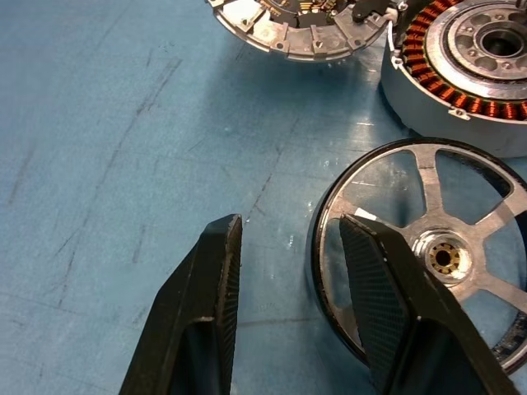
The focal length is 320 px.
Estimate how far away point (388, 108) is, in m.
0.162
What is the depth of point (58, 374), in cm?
14.0
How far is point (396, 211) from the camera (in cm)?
14.8
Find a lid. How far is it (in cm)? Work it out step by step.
Position in the image: (304, 29)
Endpoints: (229, 30), (382, 30)
Size in the image = 382 - 229 = 153 px
Physical size ≈ 6.7 cm
Distance = focal length · physical size / size in the image = 320 · 6.7 / 153 = 14.0 cm
